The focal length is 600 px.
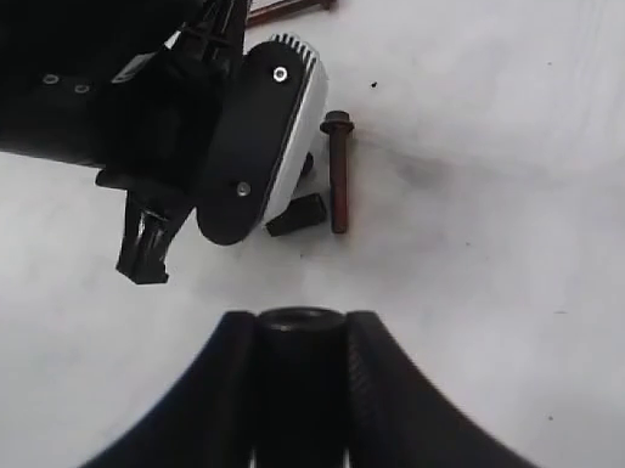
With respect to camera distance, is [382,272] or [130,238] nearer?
[130,238]

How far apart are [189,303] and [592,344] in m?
0.216

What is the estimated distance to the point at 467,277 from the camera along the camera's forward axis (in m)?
0.317

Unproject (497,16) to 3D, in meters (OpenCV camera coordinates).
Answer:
(0.113, -0.132, 0.360)

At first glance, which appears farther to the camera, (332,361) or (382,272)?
(382,272)

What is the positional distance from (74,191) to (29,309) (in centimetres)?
8.2

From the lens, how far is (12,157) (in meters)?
0.438

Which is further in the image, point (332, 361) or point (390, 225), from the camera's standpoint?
point (390, 225)

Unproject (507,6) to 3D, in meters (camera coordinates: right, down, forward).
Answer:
(0.119, -0.138, 0.360)

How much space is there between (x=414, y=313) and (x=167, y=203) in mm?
141

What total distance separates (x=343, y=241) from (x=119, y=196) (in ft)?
0.522

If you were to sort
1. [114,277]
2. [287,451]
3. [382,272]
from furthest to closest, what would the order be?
[114,277] → [382,272] → [287,451]

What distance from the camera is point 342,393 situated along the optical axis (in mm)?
108

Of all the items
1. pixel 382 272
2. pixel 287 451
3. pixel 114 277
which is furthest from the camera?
pixel 114 277

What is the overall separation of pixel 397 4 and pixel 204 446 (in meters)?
0.363

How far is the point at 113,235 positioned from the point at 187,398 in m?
0.325

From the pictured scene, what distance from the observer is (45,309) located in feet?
1.269

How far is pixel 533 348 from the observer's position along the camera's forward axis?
298mm

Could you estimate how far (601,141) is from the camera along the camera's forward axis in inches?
12.57

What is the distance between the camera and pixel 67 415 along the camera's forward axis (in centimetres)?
36.0

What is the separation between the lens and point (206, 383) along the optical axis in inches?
3.52

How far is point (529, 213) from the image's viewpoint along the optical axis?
318mm

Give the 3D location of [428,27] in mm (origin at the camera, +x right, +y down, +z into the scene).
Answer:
(73, -130, 372)
